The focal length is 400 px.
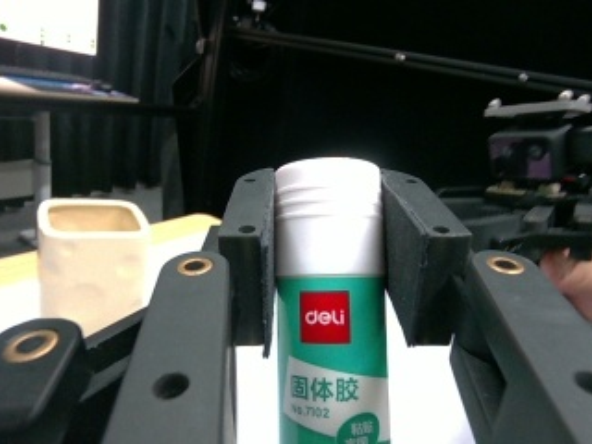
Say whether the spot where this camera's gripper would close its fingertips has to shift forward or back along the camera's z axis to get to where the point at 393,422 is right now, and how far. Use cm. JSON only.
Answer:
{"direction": "forward", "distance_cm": 21.8}

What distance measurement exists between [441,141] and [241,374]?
3.238 ft

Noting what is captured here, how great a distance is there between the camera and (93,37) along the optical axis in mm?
2034

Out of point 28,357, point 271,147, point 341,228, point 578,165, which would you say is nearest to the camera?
point 28,357

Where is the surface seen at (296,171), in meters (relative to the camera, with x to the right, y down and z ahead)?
(0.000, -0.013, 0.102)

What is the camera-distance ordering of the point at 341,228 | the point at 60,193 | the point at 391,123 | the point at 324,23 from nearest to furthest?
the point at 341,228 → the point at 391,123 → the point at 324,23 → the point at 60,193

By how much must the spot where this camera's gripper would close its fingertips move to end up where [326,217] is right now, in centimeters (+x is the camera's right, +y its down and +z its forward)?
(-0.4, -0.3, -1.5)

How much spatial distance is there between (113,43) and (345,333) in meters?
2.612

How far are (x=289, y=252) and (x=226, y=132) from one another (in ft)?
4.956

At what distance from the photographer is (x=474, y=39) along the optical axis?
42.92 inches

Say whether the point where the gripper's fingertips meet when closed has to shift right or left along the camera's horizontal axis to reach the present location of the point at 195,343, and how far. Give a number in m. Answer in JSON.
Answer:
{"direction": "left", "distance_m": 0.025}

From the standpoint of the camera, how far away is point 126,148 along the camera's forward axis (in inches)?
98.10

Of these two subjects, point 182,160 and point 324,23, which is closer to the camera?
point 324,23

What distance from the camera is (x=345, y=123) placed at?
1289 mm

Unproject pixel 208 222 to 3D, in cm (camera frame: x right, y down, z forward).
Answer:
(-15.5, 0.2, 71.2)

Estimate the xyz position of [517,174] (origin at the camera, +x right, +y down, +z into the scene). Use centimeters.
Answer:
(14.7, -3.1, 26.5)

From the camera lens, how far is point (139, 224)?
35.3 centimetres

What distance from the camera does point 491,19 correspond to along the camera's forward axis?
106.2 centimetres

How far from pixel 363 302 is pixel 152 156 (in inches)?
109.71

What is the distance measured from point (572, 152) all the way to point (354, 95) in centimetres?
108.5

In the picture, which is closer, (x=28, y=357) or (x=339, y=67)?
(x=28, y=357)

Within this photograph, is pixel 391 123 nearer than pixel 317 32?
Yes

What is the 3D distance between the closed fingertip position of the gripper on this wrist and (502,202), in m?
0.190

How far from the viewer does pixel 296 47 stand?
1338 millimetres

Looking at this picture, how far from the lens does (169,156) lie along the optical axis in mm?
1618

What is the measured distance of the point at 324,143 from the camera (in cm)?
133.4
